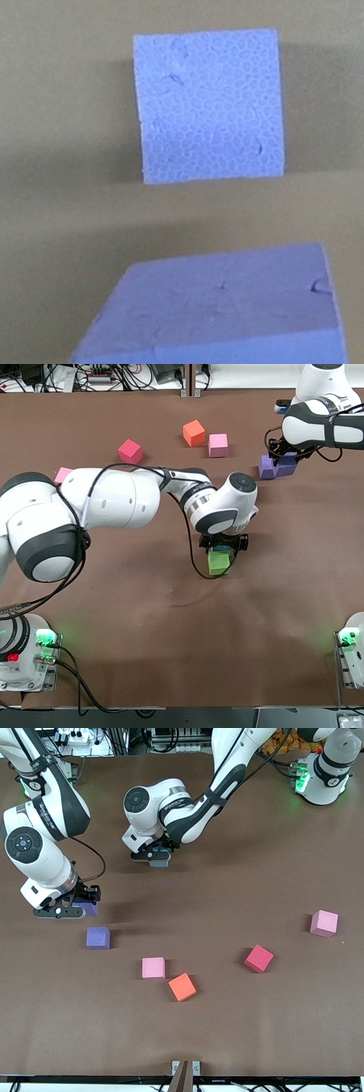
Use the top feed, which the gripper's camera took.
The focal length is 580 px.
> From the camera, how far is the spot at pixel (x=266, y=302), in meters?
Depth: 0.132 meters.
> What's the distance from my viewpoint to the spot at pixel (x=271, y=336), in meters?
I'd say 0.116 meters.
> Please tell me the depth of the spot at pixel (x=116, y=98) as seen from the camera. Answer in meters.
Close to 0.306 meters.
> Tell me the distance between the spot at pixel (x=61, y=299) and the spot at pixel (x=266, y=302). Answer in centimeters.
21.7 centimeters or so.
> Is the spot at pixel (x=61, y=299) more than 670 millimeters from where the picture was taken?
No.
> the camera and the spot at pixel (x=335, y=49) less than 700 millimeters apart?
Yes.
